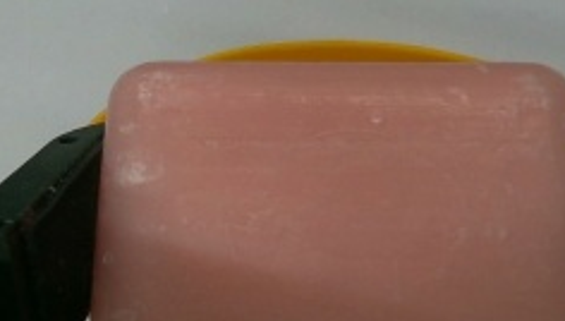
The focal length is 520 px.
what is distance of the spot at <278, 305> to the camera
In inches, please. Close to 2.9 inches.
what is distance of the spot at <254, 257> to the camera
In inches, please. Close to 2.9 inches.
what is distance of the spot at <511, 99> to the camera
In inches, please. Close to 3.1 inches.
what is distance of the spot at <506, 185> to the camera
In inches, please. Close to 3.0 inches.
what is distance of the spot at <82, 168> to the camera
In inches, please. Close to 3.2 inches.
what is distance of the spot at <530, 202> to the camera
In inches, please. Close to 2.9 inches.
